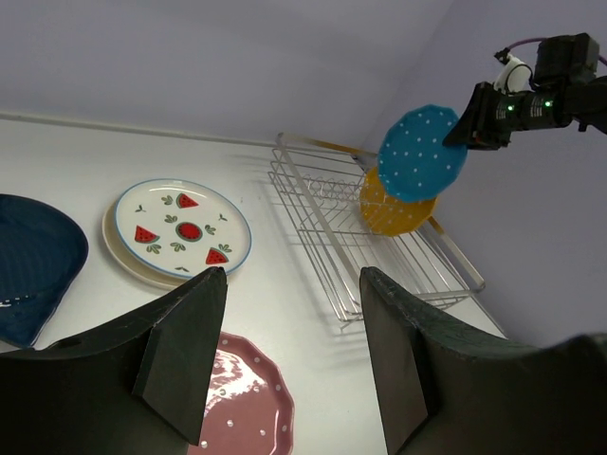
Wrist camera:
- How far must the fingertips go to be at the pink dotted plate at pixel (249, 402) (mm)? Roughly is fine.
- Around 342 millimetres, I'd say.
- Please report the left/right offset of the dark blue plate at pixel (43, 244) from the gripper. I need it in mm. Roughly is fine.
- 306 millimetres to the left, approximately.
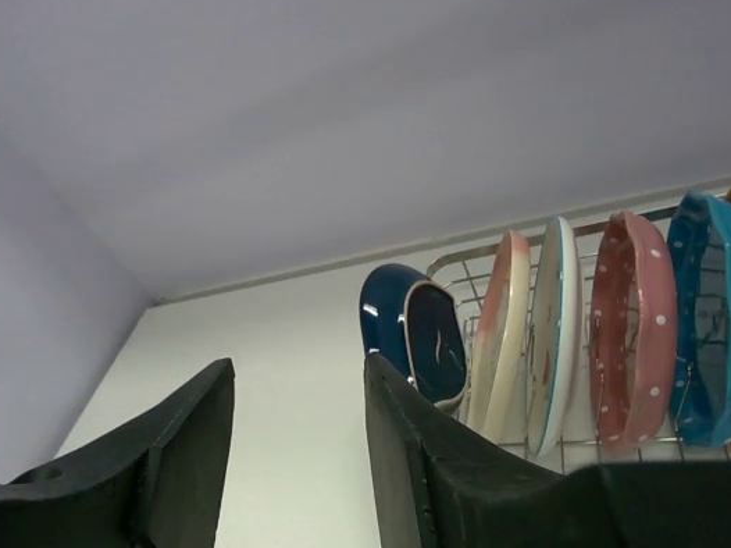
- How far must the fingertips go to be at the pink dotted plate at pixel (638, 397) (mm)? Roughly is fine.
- Around 302 millimetres, I'd say.
